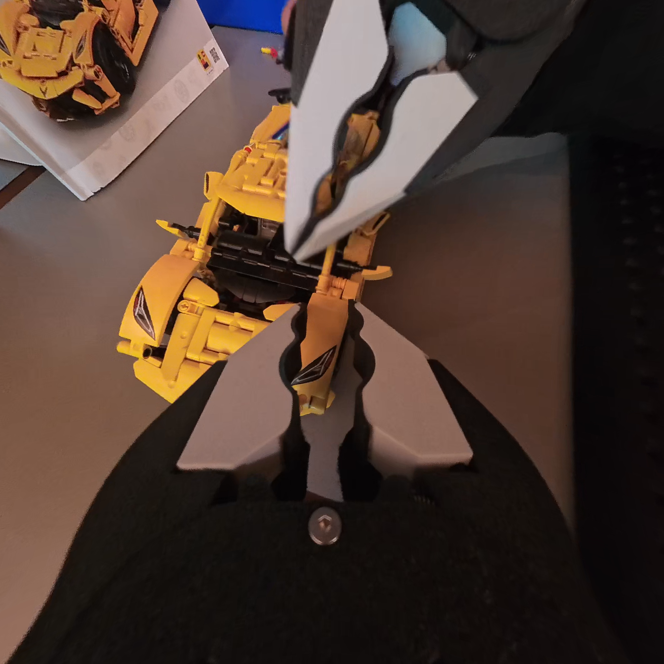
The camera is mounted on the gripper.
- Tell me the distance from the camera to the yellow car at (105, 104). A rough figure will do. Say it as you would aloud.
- two hundred fifty-six millimetres
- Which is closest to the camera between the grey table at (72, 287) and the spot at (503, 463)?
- the spot at (503, 463)
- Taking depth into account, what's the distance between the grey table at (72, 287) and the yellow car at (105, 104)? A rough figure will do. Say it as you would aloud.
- one hundred seventy-seven millimetres
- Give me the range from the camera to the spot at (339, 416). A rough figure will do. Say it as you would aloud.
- one hundred seventy-eight millimetres
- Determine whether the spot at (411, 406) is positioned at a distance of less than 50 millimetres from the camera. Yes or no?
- no
